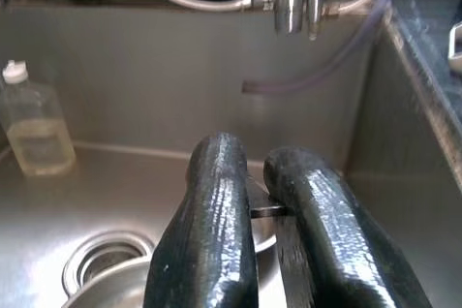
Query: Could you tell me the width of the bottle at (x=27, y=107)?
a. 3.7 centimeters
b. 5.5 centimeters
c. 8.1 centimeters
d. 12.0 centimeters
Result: c. 8.1 centimeters
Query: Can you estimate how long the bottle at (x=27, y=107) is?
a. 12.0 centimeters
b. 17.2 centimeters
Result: b. 17.2 centimeters
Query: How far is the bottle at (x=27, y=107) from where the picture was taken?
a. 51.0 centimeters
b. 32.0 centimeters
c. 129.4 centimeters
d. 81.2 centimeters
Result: a. 51.0 centimeters
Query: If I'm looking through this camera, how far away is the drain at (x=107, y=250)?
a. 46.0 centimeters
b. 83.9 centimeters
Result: a. 46.0 centimeters
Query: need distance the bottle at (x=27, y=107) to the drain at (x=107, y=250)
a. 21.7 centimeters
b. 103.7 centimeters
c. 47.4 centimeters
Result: a. 21.7 centimeters
